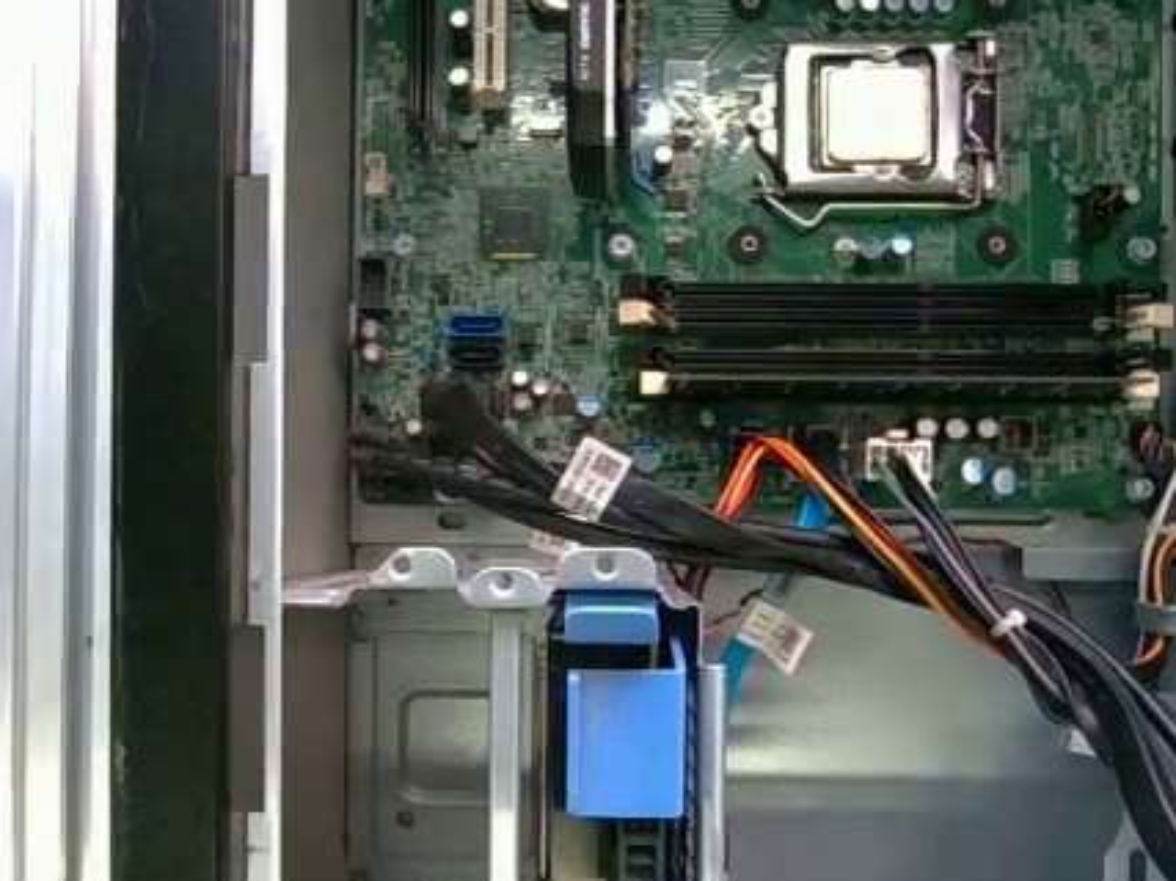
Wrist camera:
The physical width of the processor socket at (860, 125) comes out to 49 mm.
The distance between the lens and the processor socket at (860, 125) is 325 mm.
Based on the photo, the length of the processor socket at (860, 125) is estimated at 72 mm.
